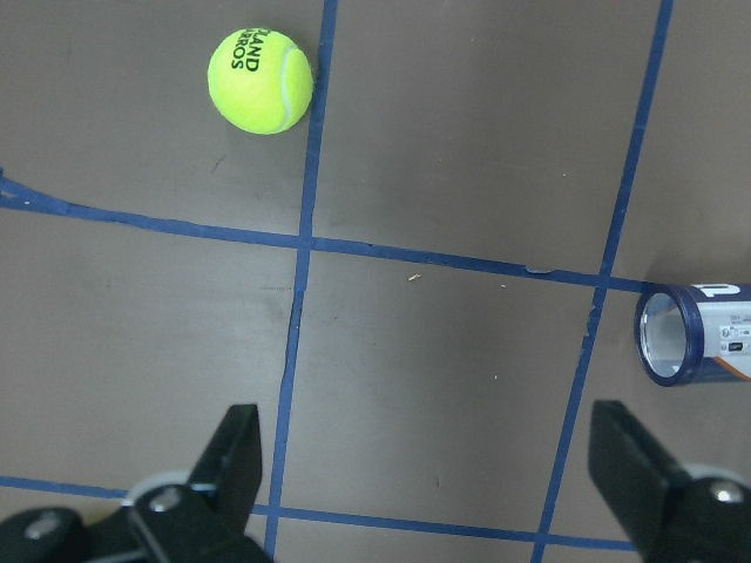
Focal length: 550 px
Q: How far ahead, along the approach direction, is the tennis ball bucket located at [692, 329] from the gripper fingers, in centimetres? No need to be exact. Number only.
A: 22
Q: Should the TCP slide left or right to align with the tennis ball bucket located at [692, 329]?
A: right
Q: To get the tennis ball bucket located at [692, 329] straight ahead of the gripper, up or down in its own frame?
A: down
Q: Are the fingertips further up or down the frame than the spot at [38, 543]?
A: up
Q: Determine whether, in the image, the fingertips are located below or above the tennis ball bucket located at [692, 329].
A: below
